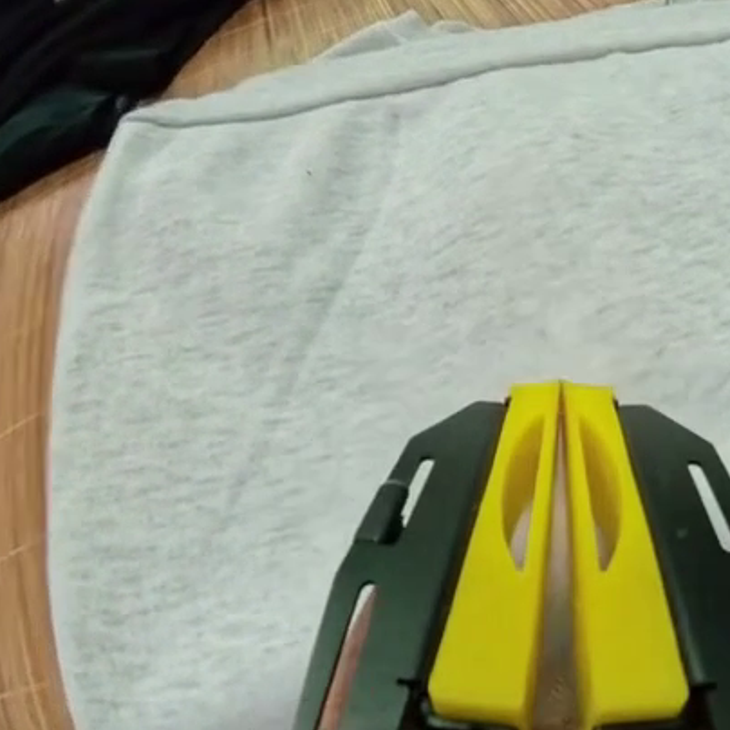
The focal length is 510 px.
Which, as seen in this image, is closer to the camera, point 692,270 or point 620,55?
point 692,270

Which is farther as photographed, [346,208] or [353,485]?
[346,208]

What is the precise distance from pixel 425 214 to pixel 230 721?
278 mm

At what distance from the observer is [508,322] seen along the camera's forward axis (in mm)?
248

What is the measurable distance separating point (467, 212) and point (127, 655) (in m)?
0.29

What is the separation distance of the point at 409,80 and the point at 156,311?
24.6cm

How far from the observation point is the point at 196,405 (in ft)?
0.89

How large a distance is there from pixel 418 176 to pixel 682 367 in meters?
0.20

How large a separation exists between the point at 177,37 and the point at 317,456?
1.745 ft

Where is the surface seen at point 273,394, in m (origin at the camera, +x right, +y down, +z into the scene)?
(-0.047, 0.015, 0.268)

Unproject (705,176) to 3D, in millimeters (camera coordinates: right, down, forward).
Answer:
(200, -123, 254)

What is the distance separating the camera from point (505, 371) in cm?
23.7

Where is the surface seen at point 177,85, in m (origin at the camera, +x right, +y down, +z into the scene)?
(-0.220, -0.292, 0.511)

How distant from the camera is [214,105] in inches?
15.03

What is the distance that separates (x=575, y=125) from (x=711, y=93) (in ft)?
0.40

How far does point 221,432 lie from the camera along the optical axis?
0.861 feet

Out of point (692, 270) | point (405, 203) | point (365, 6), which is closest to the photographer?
point (692, 270)

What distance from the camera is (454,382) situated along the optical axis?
0.24 meters

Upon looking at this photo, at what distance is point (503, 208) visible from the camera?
0.28m

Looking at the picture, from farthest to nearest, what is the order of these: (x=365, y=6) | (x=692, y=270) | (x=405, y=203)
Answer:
(x=365, y=6) > (x=405, y=203) > (x=692, y=270)

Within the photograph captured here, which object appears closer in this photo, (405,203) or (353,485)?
(353,485)

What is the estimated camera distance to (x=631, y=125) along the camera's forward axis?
0.944ft

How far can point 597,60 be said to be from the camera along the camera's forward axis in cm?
34.1
